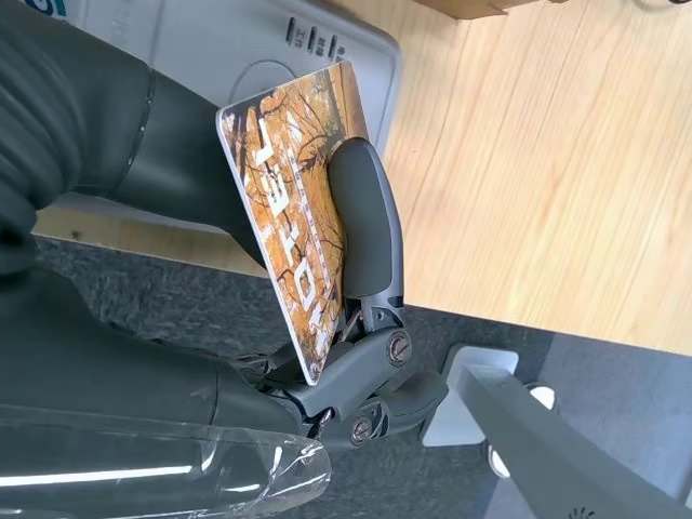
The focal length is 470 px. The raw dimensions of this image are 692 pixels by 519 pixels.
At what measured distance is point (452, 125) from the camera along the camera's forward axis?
0.250m

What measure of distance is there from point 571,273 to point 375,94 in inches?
8.82

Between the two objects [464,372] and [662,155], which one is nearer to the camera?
[662,155]

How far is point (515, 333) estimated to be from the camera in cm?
164.9

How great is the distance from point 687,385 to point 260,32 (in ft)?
10.859

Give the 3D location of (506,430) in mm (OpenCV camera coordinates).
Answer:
(468, 499, 1326)

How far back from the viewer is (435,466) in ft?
5.397

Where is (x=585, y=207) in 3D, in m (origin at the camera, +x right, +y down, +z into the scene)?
(0.170, -0.037, 0.324)

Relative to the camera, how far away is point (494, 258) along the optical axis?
0.293m

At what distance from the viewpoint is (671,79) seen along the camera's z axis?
1.093 feet

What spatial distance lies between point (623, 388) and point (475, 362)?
1.220 m

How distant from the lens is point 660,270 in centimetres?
39.7

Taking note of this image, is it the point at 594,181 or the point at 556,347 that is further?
the point at 556,347

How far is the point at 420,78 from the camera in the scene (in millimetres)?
233

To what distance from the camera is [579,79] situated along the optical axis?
0.287m

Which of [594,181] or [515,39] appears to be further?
[594,181]

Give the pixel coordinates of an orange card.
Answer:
(300, 215)

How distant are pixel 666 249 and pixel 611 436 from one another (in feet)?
7.898
